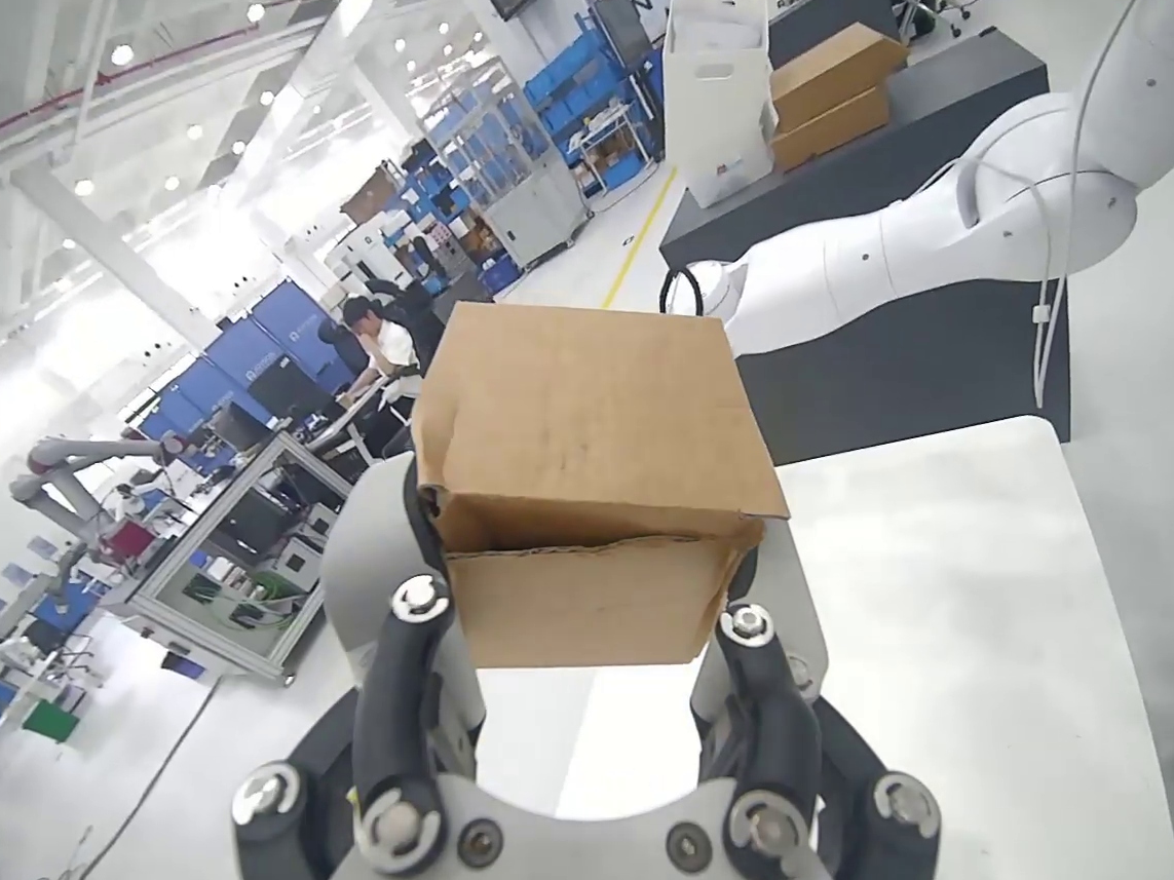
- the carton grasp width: 7.4 cm
